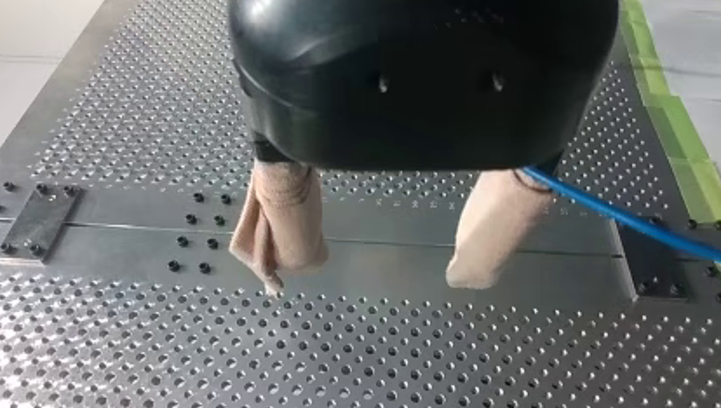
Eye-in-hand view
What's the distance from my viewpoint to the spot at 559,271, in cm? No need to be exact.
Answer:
The spot at 559,271 sits about 52 cm away.
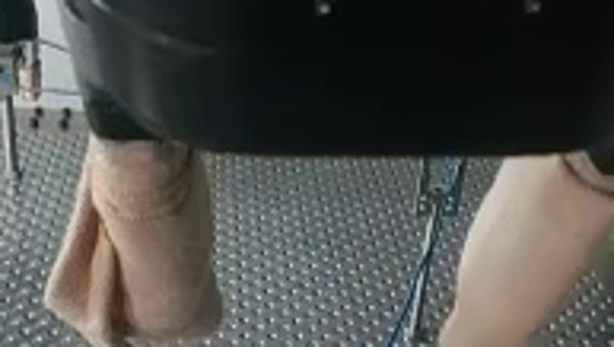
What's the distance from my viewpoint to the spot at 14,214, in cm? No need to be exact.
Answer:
The spot at 14,214 sits about 84 cm away.
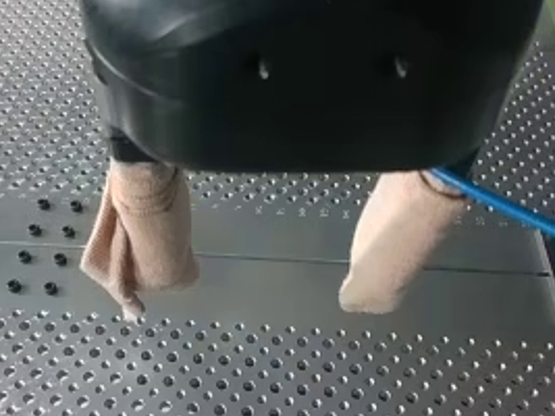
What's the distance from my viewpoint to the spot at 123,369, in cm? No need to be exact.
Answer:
The spot at 123,369 sits about 47 cm away.
